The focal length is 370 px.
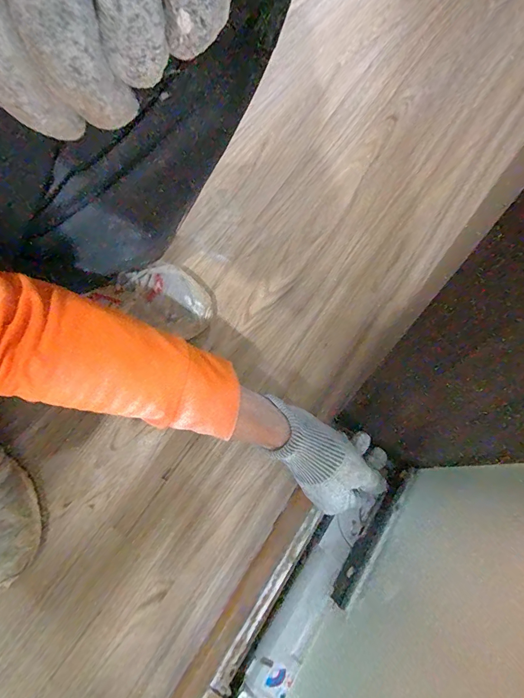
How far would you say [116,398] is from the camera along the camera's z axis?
12.38 inches

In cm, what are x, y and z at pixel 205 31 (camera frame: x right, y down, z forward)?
(-1.8, -10.2, 11.9)

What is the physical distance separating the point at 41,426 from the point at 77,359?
214mm

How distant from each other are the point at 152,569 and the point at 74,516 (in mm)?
110

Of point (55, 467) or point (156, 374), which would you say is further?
point (55, 467)

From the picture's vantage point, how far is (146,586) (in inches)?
16.06

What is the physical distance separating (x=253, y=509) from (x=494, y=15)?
43.68 inches

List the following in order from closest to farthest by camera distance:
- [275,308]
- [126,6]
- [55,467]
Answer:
[126,6] → [55,467] → [275,308]

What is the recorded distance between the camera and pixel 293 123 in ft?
2.242

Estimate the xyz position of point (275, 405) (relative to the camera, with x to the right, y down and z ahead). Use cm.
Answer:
(1.3, 5.7, 37.5)

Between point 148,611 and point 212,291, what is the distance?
39.6cm

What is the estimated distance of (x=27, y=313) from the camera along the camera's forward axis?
29.3cm

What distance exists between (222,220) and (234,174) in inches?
4.11

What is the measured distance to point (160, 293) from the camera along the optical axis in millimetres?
484

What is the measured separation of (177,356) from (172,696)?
0.343 meters

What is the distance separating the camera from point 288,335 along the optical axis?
517 millimetres

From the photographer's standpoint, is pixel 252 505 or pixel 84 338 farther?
pixel 252 505

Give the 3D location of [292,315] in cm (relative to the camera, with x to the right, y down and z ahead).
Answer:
(4.3, -4.8, 53.4)

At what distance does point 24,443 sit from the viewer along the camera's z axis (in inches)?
17.66

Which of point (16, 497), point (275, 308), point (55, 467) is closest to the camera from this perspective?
point (16, 497)

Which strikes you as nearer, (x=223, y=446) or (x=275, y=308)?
(x=223, y=446)

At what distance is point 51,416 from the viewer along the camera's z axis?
1.514ft

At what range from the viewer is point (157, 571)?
1.366 ft
